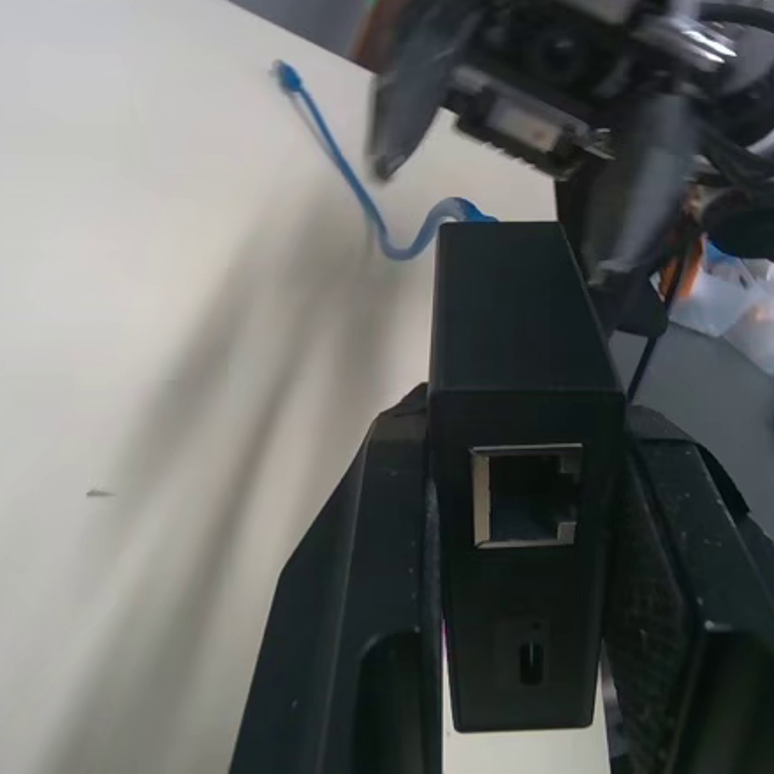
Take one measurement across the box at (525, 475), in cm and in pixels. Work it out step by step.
True span: about 2.0 cm
Endpoints: (431, 478), (615, 473)
Apparent span = sqrt((615 - 431)^2 + (478 - 473)^2) = 184 px
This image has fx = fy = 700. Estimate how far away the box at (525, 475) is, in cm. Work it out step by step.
Depth = focal length * true span / apparent span = 700 * 2.0 / 184 = 7.6 cm
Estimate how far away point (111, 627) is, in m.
0.17
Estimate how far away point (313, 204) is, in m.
0.37
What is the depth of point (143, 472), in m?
0.20
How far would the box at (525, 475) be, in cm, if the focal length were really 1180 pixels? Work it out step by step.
Depth = focal length * true span / apparent span = 1180 * 2.0 / 184 = 12.8 cm
